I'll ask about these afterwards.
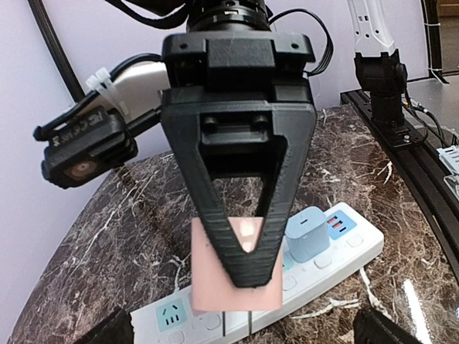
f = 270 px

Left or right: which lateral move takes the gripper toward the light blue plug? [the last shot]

Right.

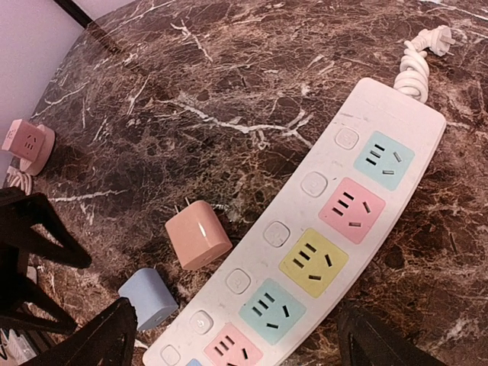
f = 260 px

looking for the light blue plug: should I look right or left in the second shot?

Left.

